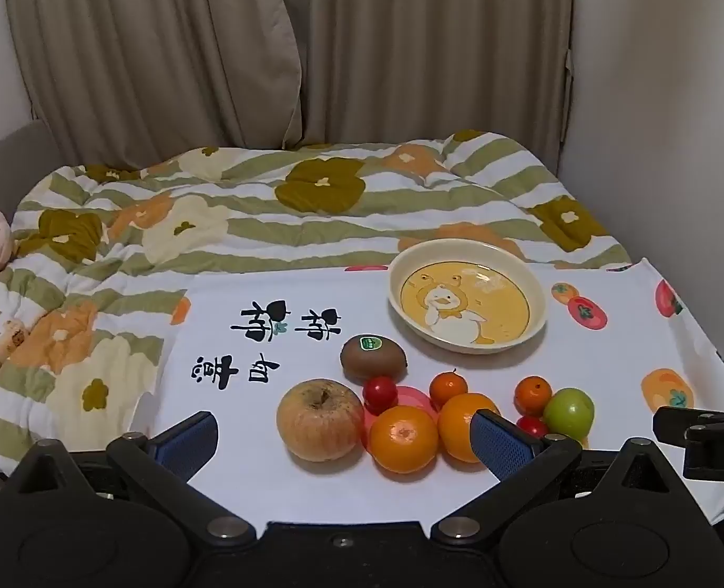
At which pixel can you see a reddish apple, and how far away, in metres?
[320,419], 0.290 metres

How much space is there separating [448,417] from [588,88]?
140.4 centimetres

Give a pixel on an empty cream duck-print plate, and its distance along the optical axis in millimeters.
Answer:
(468, 296), 480 millimeters

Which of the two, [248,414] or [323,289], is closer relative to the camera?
[248,414]

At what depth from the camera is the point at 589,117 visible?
1.160 m

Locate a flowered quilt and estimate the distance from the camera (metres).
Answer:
(244,213), 0.993 metres

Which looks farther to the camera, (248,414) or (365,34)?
(365,34)

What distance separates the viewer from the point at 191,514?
0.057 metres

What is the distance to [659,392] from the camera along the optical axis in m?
0.359

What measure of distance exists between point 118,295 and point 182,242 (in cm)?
21.5

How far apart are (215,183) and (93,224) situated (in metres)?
0.412

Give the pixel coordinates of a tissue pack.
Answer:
(0,343)

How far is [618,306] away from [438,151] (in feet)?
3.302

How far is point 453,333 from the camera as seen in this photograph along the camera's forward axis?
0.430 m

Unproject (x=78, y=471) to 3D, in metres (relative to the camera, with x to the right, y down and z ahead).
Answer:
(-0.062, 0.038, 0.062)

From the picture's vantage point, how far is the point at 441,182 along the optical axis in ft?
3.588

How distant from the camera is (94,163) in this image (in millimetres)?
1331

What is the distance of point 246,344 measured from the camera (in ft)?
1.416

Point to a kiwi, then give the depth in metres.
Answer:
(373, 359), 0.371 metres

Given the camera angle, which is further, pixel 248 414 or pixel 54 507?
pixel 248 414

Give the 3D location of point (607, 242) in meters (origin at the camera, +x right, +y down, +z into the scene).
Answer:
(0.601, -0.137, 0.820)

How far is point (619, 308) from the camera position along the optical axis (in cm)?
47.0
